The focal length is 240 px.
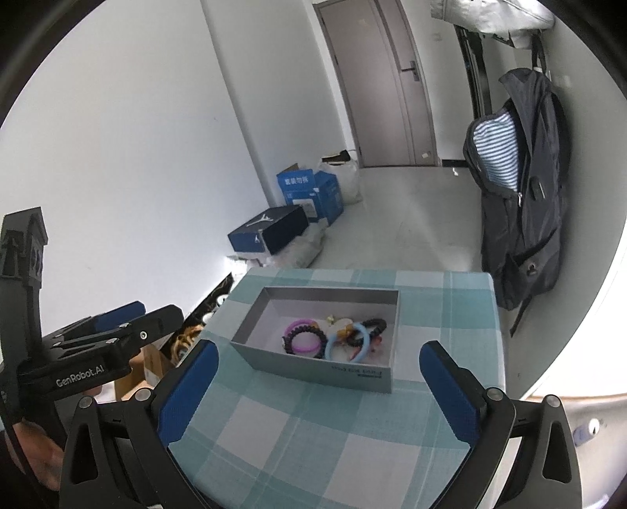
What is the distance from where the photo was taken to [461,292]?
0.298 metres

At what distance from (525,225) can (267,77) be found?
1.679 m

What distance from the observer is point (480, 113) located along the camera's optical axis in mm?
1210

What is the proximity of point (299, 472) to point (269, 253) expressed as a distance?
0.967 m

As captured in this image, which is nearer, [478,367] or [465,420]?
[465,420]

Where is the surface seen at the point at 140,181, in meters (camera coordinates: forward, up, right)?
(0.741, 0.374, -0.739)

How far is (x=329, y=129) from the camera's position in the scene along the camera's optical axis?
6.329ft

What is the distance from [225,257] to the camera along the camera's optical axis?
118.0cm

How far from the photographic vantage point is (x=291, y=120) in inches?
58.54

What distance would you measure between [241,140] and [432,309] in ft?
4.232

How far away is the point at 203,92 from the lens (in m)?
0.858

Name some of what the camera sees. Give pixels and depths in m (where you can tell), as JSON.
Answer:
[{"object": "grey open box", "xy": [314, 370], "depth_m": 0.233}, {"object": "dark backpack", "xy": [517, 188], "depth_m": 0.294}, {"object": "teal checked tablecloth", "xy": [314, 439], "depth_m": 0.207}, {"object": "black coil hair tie", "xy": [292, 336]}, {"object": "light blue ring", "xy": [329, 347]}]

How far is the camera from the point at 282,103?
1386 millimetres

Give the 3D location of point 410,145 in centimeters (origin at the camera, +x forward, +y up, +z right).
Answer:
(201.7, 123.0, 87.4)

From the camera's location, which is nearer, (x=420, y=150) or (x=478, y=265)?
(x=478, y=265)

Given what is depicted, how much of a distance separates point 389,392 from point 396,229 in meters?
1.173

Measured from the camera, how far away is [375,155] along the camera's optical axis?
7.411ft

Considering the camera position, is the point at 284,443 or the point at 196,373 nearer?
the point at 196,373
